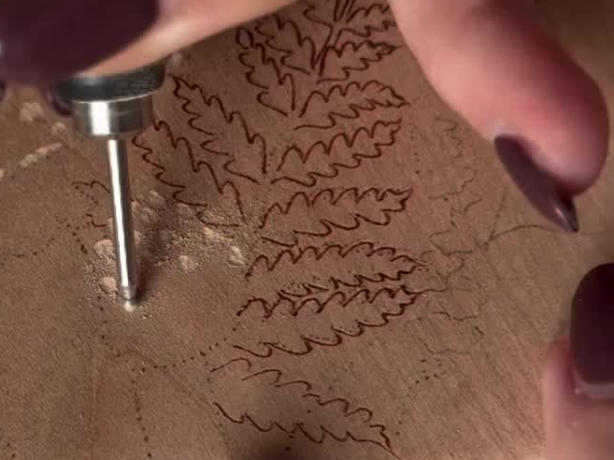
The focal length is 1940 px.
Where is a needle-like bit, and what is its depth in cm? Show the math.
Pixel: (122, 221)
Opposite edges: (115, 136), (130, 307)
Span in the image = √((130 - 115)² + (307 - 136)²) = 172 px
Real span ≈ 1.9 cm
Depth = focal length · real span / span in the image = 1940 · 1.9 / 172 = 21.4 cm
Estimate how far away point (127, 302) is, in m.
0.223
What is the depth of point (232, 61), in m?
0.234
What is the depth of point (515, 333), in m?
0.223
